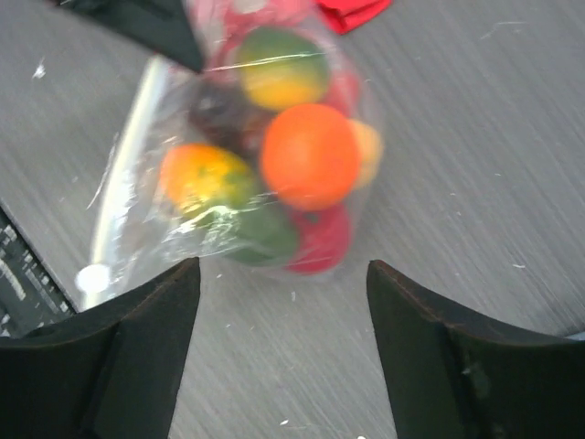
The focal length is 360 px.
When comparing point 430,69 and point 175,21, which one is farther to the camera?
point 430,69

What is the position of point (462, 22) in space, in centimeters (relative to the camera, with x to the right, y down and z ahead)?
(19.6, -22.5, 39.8)

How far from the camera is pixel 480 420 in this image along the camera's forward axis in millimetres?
67

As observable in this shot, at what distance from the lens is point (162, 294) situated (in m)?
0.104

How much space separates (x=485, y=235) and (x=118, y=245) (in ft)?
1.177

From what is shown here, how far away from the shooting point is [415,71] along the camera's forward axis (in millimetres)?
389

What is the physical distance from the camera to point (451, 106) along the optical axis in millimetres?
390

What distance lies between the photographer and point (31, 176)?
1.131 feet

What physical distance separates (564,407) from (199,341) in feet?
1.110

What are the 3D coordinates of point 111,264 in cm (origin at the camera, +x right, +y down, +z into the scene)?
(-10.6, 2.5, 21.6)

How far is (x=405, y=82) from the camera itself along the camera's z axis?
1.270ft

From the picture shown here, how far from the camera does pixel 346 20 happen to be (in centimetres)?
37.4

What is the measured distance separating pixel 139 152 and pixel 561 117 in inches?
17.63

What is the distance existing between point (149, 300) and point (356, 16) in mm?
386

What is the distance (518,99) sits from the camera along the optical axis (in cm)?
39.9

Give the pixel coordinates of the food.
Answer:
(309, 155)

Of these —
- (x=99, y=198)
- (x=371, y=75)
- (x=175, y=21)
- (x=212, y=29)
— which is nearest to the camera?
(x=175, y=21)

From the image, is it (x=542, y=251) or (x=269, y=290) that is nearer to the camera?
(x=269, y=290)
